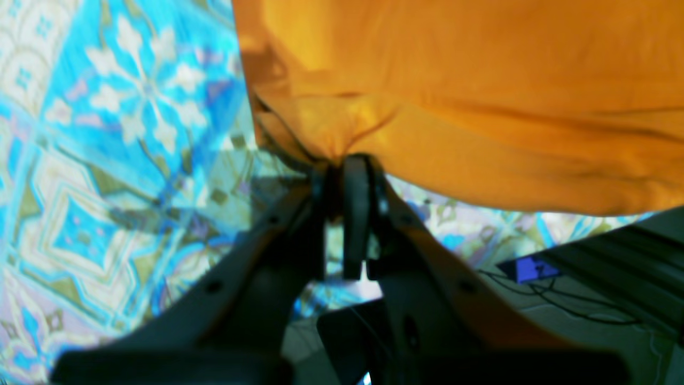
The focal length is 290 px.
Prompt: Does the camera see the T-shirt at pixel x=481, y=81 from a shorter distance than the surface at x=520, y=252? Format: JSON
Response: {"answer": true}

